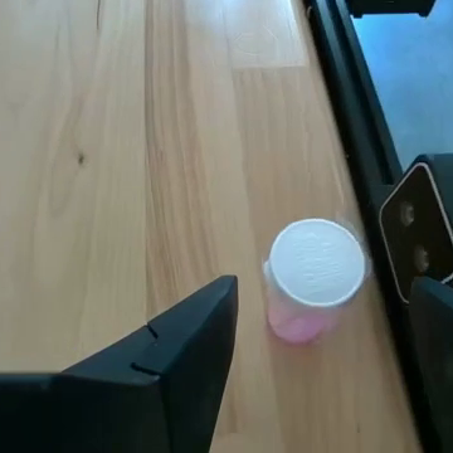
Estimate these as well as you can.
[request] Could you tell me the width of the white cap?
[reply] Roughly 27 millimeters.
[request] For this image, determine the depth of the white cap.
[reply] The camera is 114 millimeters from the white cap.
